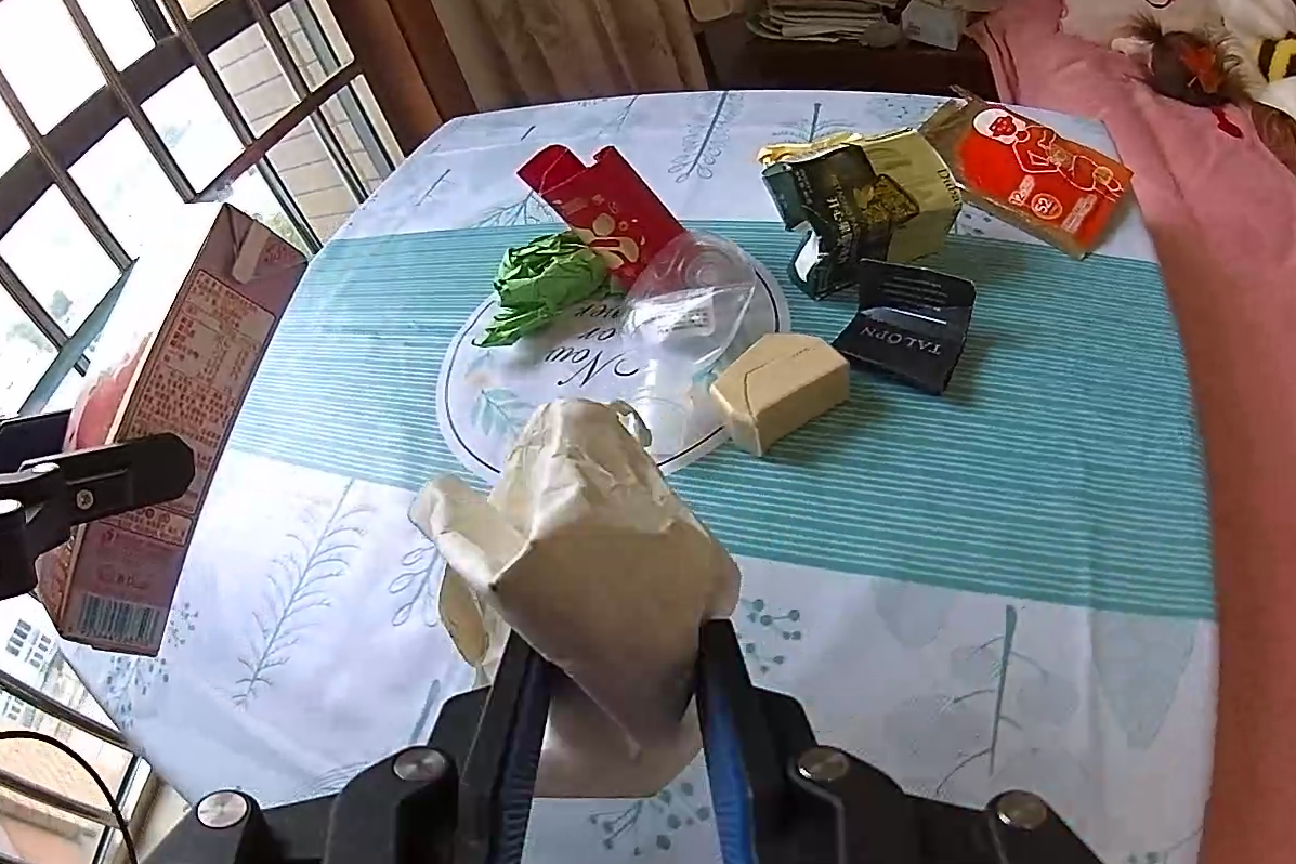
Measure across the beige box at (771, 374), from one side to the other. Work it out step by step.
Actual size ~ 4.6 cm
Edge pixels: (752, 344), (804, 425)
Size in pixels = sqrt((804 - 752)**2 + (425 - 344)**2) = 96 px
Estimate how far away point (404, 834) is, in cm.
6.7
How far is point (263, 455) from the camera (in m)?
0.406
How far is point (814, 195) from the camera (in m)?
0.307
